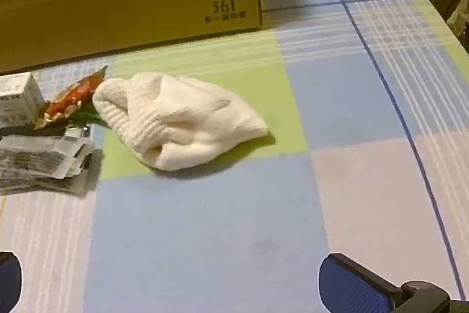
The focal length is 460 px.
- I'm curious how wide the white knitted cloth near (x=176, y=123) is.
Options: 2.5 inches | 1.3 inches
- 2.5 inches
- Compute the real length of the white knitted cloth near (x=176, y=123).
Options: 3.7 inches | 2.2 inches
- 3.7 inches
